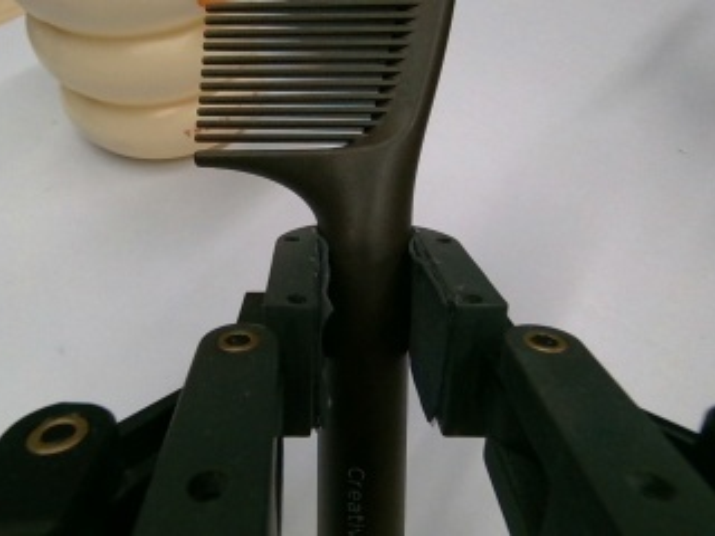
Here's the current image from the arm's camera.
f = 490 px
Depth estimate for the dark comb near (360, 168), please. Use millimeters. A rough figure will do. Spell it out.
Ninety-three millimetres.
What's the camera depth reading for pixel (512, 242)? Use millimeters. A rough figure will do. Spell it out.
Two hundred twenty-four millimetres.
What's the front-to-back distance from pixel (646, 331) to pixel (48, 159), relative to the camera? Use millimeters. A rough figure will do. Spell it out.
Thirty-one millimetres.
Determine whether pixel (237, 295) is located at a distance greater than 500 millimetres from the camera. True or false?
False.
Pixel (237, 295) from the dark comb near (360, 168), distance? Use millimeters. A rough figure will do. Spell it out.
One hundred twenty-one millimetres.
Pixel (74, 52) or pixel (450, 159), farther from camera?
Pixel (450, 159).
Are the camera and pixel (602, 56) separated by more than 550 millimetres? True or false?
False.
